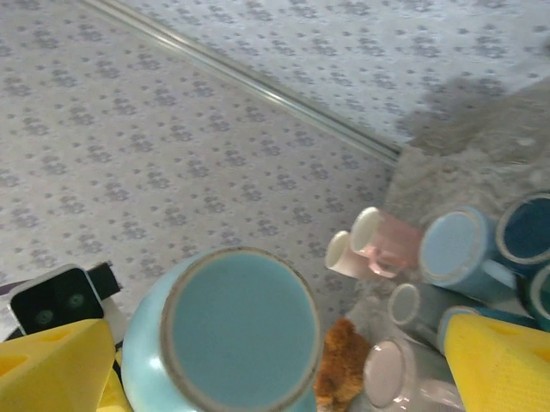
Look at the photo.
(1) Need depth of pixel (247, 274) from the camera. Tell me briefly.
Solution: The camera sees pixel (247, 274) at a depth of 12.1 cm.
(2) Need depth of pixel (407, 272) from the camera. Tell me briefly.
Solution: The camera sees pixel (407, 272) at a depth of 59.5 cm.
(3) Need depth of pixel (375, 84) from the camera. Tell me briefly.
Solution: The camera sees pixel (375, 84) at a depth of 64.6 cm.
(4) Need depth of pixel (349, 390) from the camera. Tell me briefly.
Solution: The camera sees pixel (349, 390) at a depth of 54.4 cm.
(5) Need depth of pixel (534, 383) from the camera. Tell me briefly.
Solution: The camera sees pixel (534, 383) at a depth of 6.3 cm.
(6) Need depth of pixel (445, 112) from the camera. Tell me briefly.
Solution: The camera sees pixel (445, 112) at a depth of 64.4 cm.
